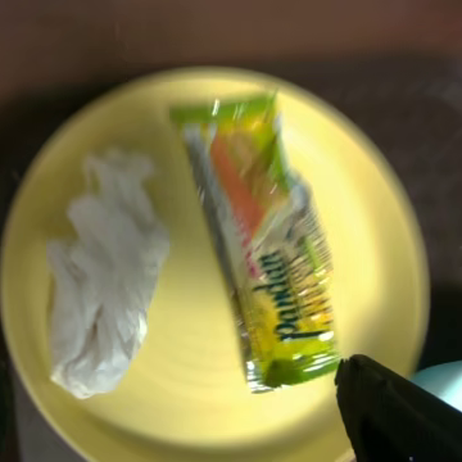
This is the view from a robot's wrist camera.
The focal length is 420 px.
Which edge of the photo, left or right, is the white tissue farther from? right
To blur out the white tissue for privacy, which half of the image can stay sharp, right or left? right
